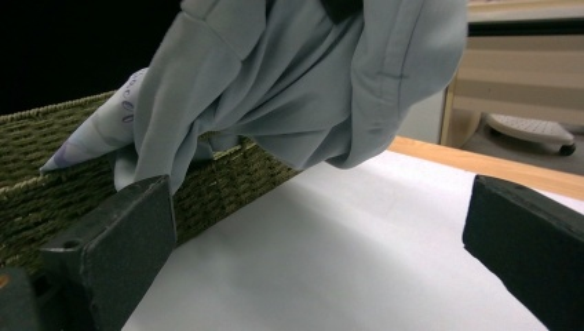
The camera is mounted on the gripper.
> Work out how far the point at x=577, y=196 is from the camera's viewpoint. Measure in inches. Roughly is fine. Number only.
13
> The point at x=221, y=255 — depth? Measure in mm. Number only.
292
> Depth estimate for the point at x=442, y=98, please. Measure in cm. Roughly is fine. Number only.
134
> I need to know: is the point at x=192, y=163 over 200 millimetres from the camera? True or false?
True.
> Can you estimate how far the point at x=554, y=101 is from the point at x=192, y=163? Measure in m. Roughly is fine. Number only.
1.32
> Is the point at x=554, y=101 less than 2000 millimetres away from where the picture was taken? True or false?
True.
